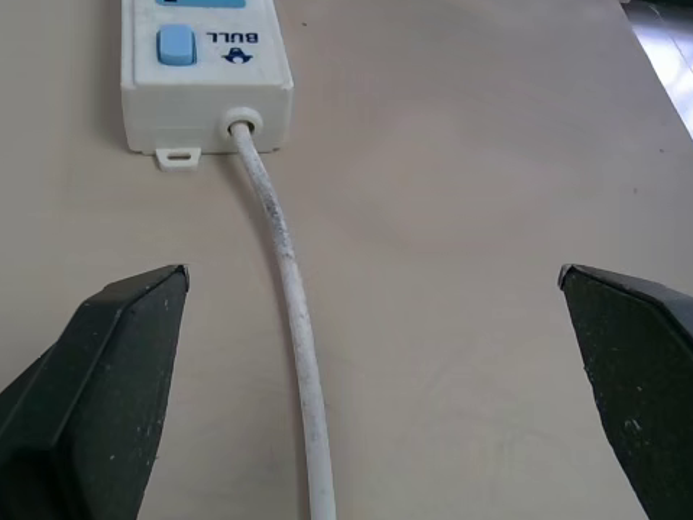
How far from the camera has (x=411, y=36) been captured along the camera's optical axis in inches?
10.92

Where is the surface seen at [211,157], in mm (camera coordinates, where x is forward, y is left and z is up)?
(209, 50, 38)

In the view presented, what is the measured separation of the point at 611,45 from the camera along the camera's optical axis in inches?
12.17

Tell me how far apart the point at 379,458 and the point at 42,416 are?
0.382 ft

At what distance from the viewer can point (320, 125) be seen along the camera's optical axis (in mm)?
230

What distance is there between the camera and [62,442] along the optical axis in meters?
0.059

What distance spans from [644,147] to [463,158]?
0.095m

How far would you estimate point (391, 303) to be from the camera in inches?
7.52

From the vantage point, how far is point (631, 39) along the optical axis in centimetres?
31.6

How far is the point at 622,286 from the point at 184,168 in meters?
0.156

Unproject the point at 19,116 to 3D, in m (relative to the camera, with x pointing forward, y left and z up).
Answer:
(0.200, 0.120, 0.053)

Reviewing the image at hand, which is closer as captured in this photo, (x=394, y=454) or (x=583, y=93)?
(x=394, y=454)

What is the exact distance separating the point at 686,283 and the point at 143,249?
0.663 feet

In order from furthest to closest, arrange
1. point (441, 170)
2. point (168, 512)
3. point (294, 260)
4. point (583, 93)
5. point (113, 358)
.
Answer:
1. point (583, 93)
2. point (441, 170)
3. point (294, 260)
4. point (168, 512)
5. point (113, 358)

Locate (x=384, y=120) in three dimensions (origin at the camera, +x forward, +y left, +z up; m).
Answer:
(0.240, -0.016, 0.059)

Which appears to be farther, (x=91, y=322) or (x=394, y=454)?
(x=394, y=454)

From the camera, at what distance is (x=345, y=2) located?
0.925 feet

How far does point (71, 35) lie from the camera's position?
228 mm

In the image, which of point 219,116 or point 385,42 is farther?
point 385,42

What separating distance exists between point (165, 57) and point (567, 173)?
169 mm

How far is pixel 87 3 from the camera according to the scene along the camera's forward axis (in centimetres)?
24.1

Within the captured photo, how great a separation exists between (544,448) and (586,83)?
7.57 inches

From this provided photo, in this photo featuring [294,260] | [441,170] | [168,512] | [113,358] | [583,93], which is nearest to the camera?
[113,358]
